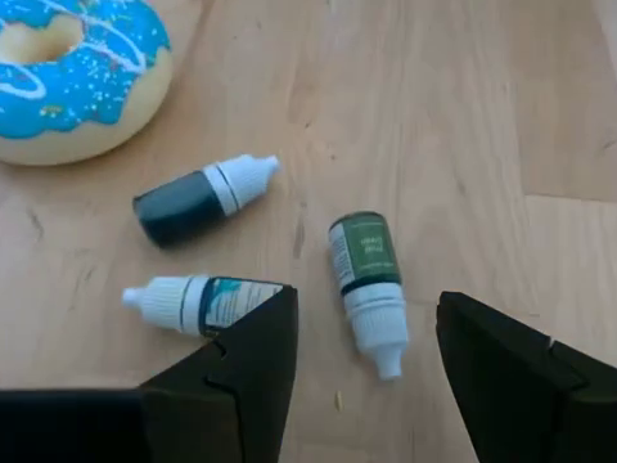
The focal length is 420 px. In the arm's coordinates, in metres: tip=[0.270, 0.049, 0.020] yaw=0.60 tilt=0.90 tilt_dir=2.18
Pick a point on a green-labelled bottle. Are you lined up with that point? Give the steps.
Green-labelled bottle: pixel (369, 290)
Going straight down, the gripper lands at: (363, 316)
Error right in the image ≈ 0.002 m
Error up in the image ≈ 0.007 m
Image right, in the arm's axes = (cos(yaw), sin(yaw)) = (cos(0.60), sin(0.60)) = (0.825, 0.565)
Image up, in the arm's axes = (-sin(yaw), cos(yaw)) = (-0.565, 0.825)
Move = error right * image right + error up * image up = 0.002 * (0.825, 0.565) + 0.007 * (-0.565, 0.825) = (-0.002, 0.007) m
Goal = tip + move = (0.270, 0.049) + (-0.002, 0.007) = (0.268, 0.056) m
Length of the move = sqrt((-0.002)^2 + 0.007^2) = 0.007 m
Lined up (within 0.02 m)? 0.007 < 0.02, so yes
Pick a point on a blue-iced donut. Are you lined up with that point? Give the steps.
Blue-iced donut: pixel (43, 70)
Going straight down, the gripper lands at: (363, 316)
Error right in the image ≈ -0.106 m
Error up in the image ≈ 0.077 m
Image right, in the arm's axes = (cos(yaw), sin(yaw)) = (cos(0.60), sin(0.60)) = (0.825, 0.565)
Image up, in the arm's axes = (-sin(yaw), cos(yaw)) = (-0.565, 0.825)
Move = error right * image right + error up * image up = -0.106 * (0.825, 0.565) + 0.077 * (-0.565, 0.825) = (-0.131, 0.004) m
Goal = tip + move = (0.270, 0.049) + (-0.131, 0.004) = (0.139, 0.053) m
Length of the move = sqrt((-0.131)^2 + 0.004^2) = 0.131 m
Lined up (within 0.02 m)? 0.131 >= 0.02, so no
